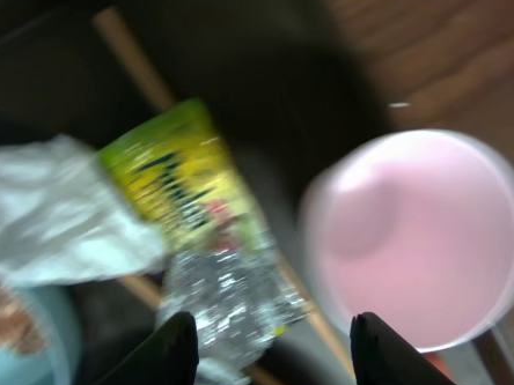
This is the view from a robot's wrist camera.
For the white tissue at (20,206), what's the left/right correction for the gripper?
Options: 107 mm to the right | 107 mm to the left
107 mm to the left

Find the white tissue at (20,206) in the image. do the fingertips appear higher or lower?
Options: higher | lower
lower

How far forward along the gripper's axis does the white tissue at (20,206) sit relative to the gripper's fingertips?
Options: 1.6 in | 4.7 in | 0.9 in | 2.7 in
2.7 in

